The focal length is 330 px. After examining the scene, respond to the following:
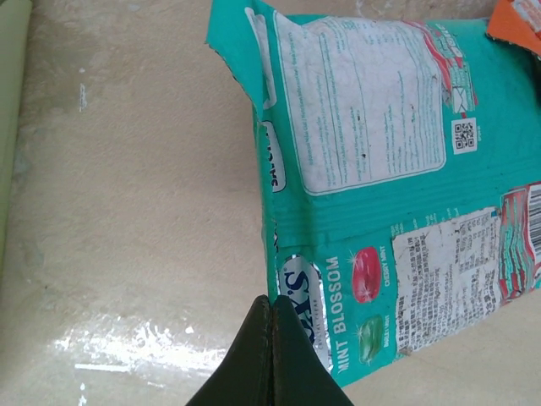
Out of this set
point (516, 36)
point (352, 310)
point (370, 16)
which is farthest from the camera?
point (370, 16)

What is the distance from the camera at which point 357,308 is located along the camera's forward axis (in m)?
0.109

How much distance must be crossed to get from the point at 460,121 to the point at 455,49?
0.028 meters

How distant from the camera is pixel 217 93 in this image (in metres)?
0.155

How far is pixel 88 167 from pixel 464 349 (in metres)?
0.210

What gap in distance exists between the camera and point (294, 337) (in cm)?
6.9

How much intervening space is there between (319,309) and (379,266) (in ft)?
0.085

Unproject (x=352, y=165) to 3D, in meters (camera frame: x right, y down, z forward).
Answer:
(0.028, -0.012, 0.110)

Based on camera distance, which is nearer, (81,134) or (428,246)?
(428,246)

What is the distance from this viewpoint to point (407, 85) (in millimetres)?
116

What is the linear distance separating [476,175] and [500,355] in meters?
0.110

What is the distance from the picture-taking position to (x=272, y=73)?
0.101 metres

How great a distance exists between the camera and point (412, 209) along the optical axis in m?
0.119

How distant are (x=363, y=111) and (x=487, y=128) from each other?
6.0cm

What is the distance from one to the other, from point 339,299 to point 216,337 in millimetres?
85

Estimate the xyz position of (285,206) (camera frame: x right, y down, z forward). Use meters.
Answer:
(0.005, 0.002, 0.104)

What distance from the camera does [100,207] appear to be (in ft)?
0.514

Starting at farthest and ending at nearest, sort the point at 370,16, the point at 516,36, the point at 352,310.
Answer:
the point at 370,16 > the point at 516,36 > the point at 352,310

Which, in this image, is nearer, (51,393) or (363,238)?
(363,238)

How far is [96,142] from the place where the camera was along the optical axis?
0.154 metres

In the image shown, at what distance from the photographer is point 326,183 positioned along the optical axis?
0.349 feet

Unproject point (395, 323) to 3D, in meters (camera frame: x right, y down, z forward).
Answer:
(0.045, 0.043, 0.116)

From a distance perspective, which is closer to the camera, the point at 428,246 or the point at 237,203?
the point at 428,246
